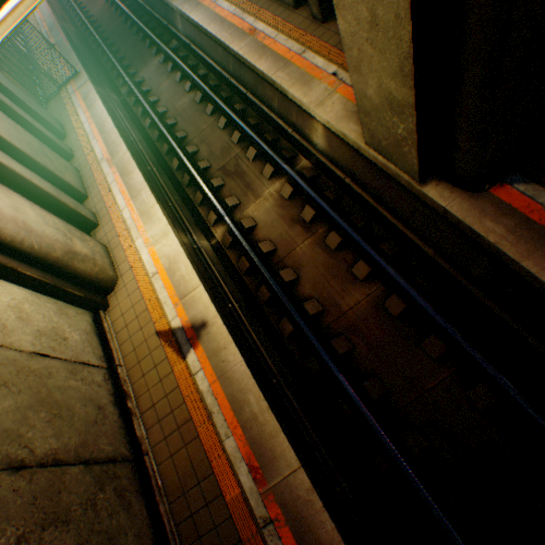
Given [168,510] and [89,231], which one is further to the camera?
[89,231]

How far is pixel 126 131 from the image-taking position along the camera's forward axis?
12.4 metres

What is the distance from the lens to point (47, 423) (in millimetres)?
5165

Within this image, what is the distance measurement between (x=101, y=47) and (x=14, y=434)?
1991 centimetres

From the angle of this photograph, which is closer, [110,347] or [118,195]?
[110,347]

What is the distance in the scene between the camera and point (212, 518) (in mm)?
5692

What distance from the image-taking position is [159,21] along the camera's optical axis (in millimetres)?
16455

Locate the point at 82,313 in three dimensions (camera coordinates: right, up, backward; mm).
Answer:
(-4447, -950, -7757)

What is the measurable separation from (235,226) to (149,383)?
446 cm

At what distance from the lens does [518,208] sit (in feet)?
19.3

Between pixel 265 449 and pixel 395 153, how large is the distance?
223 inches

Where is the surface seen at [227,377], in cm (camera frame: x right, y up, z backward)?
(-88, -199, -656)

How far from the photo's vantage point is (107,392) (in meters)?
6.79

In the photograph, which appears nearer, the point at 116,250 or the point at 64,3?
the point at 116,250

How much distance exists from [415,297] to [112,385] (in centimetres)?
632

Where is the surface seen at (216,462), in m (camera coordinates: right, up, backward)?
(-1.00, -3.30, -6.00)

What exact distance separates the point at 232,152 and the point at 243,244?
144 inches

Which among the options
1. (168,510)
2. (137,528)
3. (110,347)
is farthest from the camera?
(110,347)

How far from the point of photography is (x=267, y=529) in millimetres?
5354

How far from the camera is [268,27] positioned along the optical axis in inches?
406

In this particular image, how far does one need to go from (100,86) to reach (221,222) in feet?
33.7

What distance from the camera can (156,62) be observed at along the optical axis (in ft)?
48.1

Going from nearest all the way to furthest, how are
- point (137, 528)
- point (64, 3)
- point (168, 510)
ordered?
point (137, 528), point (168, 510), point (64, 3)
